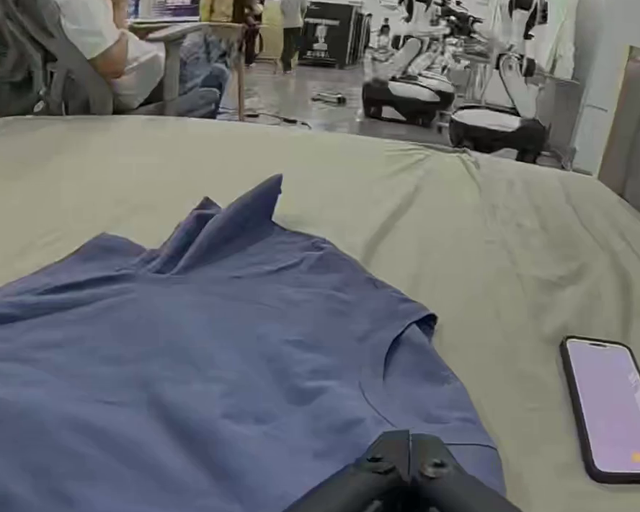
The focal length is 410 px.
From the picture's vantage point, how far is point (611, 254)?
504 millimetres

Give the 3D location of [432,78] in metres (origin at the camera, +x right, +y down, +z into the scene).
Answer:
(1.014, -1.702, 3.578)

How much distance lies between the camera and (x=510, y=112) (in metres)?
2.662

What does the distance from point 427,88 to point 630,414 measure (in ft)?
12.064

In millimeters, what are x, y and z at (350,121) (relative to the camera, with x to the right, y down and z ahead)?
(236, -1167, 3456)

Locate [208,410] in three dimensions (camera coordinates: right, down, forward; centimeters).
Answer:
(-7.9, 10.3, 26.4)

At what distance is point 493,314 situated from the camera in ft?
1.250

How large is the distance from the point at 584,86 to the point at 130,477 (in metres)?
3.261

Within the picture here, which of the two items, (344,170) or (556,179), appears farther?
(556,179)

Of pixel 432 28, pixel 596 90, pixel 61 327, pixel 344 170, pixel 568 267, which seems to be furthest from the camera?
pixel 432 28

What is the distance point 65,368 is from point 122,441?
0.316 ft

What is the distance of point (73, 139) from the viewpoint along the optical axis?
2.818ft

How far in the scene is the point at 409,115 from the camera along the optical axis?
3443 millimetres

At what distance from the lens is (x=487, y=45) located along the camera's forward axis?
8.526 ft

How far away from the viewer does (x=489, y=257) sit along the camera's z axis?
48.0 centimetres

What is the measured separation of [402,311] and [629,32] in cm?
302.2

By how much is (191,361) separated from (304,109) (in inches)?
146.58

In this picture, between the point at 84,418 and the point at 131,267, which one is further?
the point at 131,267

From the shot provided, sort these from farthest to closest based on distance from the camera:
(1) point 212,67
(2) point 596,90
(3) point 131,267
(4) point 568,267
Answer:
(2) point 596,90 > (1) point 212,67 > (4) point 568,267 > (3) point 131,267

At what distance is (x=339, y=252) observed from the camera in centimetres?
45.2

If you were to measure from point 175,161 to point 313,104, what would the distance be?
11.611 feet

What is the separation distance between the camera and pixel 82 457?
0.739 ft

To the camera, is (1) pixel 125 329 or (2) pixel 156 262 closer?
(1) pixel 125 329
